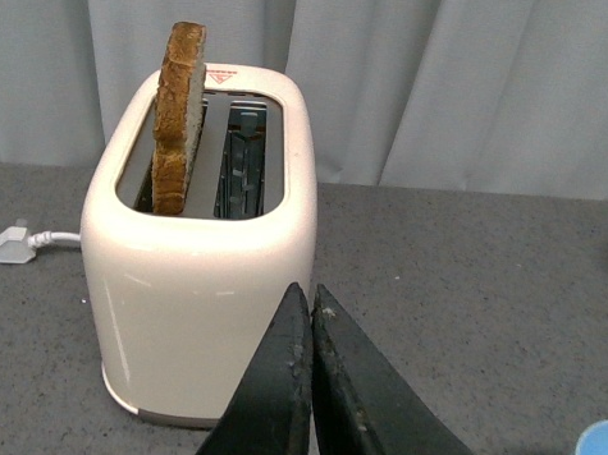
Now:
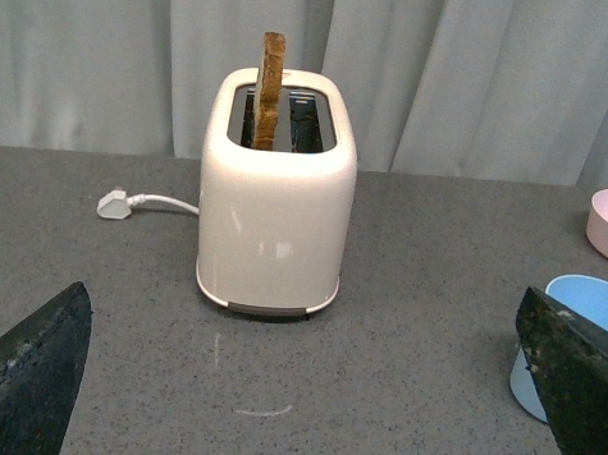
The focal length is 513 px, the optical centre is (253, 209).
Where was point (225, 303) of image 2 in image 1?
[135, 410]
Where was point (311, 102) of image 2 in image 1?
[262, 115]
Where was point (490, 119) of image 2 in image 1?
[507, 121]
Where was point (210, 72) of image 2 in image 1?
[143, 63]
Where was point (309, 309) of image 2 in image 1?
hidden
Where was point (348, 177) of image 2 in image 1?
[301, 251]
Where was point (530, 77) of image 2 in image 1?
[561, 68]
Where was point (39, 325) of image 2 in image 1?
on the gripper
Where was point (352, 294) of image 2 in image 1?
hidden
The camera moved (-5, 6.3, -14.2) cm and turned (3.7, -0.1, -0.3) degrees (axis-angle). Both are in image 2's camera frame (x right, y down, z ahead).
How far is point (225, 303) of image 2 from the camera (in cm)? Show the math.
Match in image 1: (135, 410)
Lens distortion: small
Without the rotation = (135, 410) rotated by (-3.7, 0.1, 0.3) degrees = (131, 449)
Disparity in y = 449 - 303 = 146 px
Pixels from centre = 449 - 209 = 240 px
Depth = (focal length * move down - pixels from centre * move ahead) / disparity = (513 * 6.3 - 240 * (-14.2)) / 146 = (3231.9 - (-3408)) / 146 = 6639.9 / 146 = 45.5 cm
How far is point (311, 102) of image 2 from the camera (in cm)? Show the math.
Match in image 1: (262, 115)
Lens distortion: small
Without the rotation = (262, 115) rotated by (-3.7, 0.1, 0.3) degrees = (263, 149)
Disparity in x = 263 - 311 = -48 px
Pixels from centre = 263 - 253 = 10 px
Depth = (focal length * move right - pixels from centre * move ahead) / disparity = (513 * (-5) - 10 * (-14.2)) / (-48) = (-2565 - (-142)) / (-48) = -2423 / (-48) = 50.5 cm
